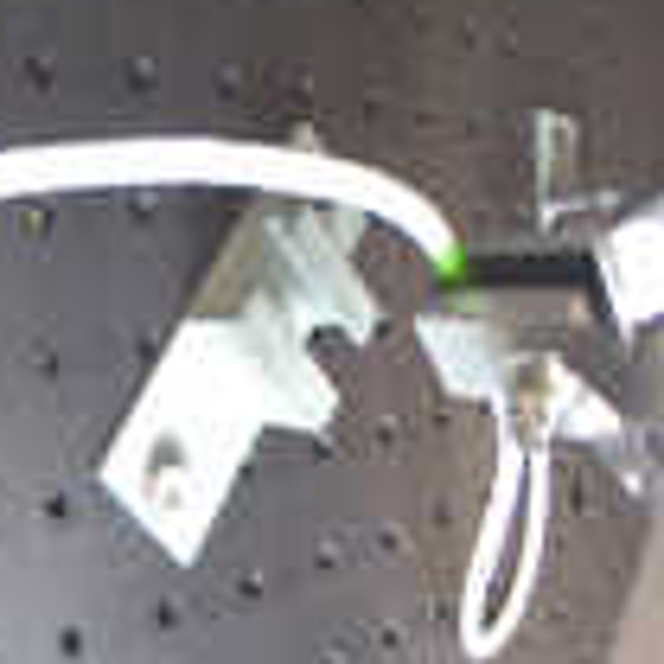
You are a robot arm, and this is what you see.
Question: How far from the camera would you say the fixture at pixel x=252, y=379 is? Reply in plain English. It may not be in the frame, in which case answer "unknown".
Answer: 0.160 m or so.

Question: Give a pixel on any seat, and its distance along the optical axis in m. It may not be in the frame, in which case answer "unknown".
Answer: unknown

